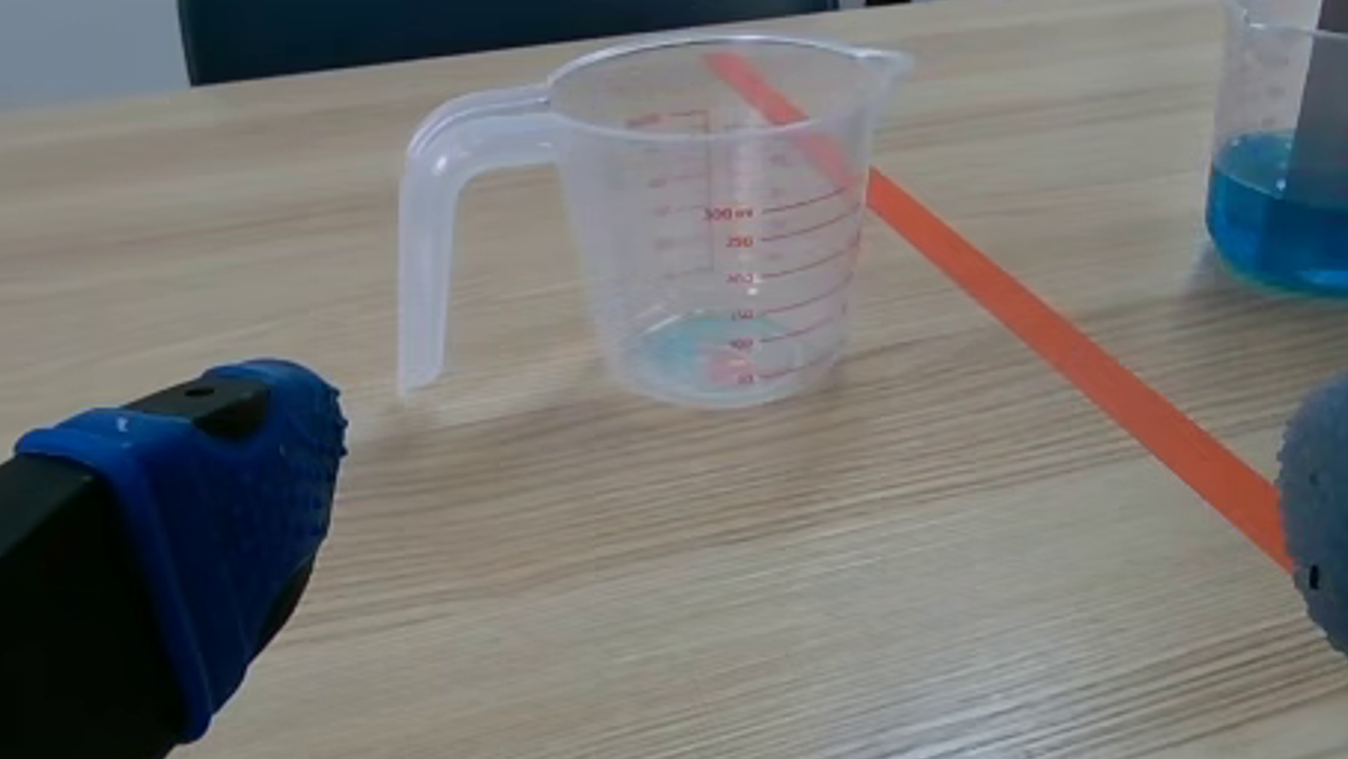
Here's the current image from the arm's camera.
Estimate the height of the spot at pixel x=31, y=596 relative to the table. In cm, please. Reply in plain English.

Measured up from the table, the spot at pixel x=31, y=596 is at 13.0 centimetres.

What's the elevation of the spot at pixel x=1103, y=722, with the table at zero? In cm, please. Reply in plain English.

The spot at pixel x=1103, y=722 is 0.0 centimetres above the table.

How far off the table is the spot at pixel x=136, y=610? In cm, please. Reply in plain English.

Measured up from the table, the spot at pixel x=136, y=610 is at 12.1 centimetres.

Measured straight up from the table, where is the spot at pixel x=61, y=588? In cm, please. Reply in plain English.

The spot at pixel x=61, y=588 is 12.9 centimetres above the table.

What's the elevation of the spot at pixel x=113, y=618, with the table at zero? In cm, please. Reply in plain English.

The spot at pixel x=113, y=618 is 12.3 centimetres above the table.

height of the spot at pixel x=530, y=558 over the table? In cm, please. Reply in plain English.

Measured up from the table, the spot at pixel x=530, y=558 is at 0.0 centimetres.

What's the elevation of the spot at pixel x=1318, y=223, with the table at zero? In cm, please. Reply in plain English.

Measured up from the table, the spot at pixel x=1318, y=223 is at 2.8 centimetres.

